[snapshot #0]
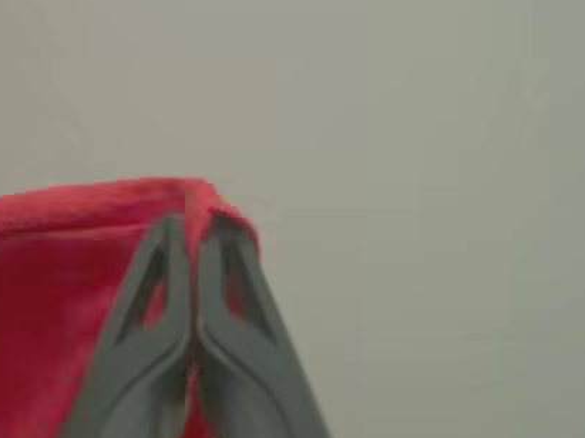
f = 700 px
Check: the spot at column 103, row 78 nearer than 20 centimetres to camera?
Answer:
no
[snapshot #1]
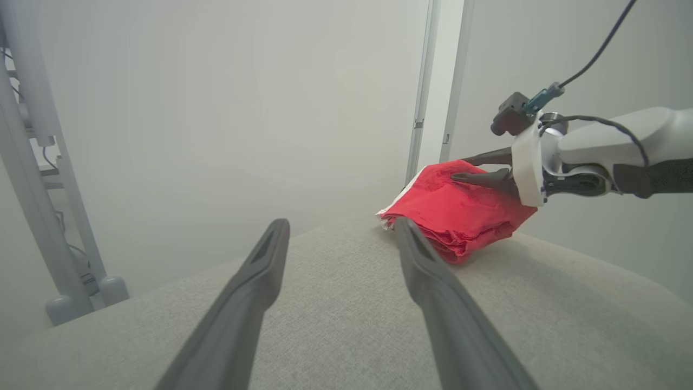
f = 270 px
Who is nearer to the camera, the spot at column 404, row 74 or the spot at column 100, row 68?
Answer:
the spot at column 100, row 68
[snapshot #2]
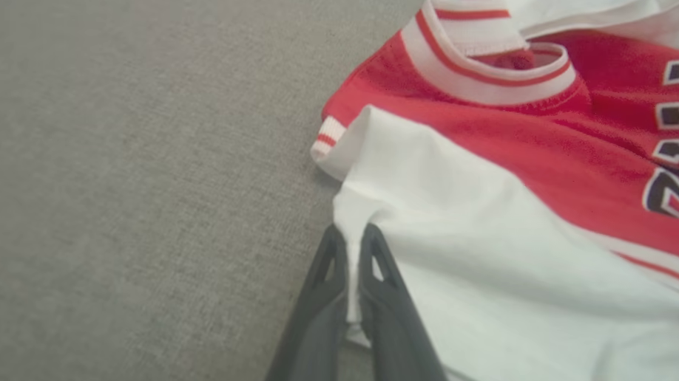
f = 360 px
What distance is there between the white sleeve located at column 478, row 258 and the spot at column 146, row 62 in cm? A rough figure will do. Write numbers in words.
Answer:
seventeen centimetres
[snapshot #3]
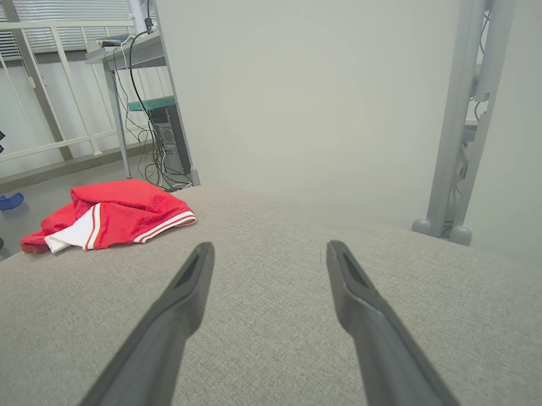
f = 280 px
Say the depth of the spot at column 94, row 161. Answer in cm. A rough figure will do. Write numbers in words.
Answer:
two hundred twenty-three centimetres
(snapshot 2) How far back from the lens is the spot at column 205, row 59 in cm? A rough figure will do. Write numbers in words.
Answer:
eighteen centimetres
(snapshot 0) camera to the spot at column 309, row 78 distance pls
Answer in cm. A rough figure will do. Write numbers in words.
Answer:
thirty-seven centimetres
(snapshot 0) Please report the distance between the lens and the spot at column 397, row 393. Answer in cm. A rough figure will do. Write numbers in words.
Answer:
forty centimetres
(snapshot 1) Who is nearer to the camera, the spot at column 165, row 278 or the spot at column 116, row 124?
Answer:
the spot at column 116, row 124
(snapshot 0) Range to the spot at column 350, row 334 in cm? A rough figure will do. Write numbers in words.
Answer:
forty centimetres
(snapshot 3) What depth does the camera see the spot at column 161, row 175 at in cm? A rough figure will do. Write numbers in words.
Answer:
one hundred eighty-one centimetres
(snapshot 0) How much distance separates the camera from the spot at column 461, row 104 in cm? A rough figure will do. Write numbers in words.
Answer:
thirty-seven centimetres
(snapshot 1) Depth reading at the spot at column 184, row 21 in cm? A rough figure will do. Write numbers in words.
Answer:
forty-five centimetres
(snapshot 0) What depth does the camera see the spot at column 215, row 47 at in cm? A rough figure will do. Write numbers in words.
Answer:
thirty-six centimetres
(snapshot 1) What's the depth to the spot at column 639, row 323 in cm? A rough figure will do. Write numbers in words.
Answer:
twenty-seven centimetres
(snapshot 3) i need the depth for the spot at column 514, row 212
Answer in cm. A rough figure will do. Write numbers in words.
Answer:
fifty-two centimetres
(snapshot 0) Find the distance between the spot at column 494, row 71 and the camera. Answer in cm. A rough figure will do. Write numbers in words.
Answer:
thirty-seven centimetres
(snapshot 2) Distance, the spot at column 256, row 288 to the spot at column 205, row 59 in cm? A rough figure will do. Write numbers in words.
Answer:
twelve centimetres
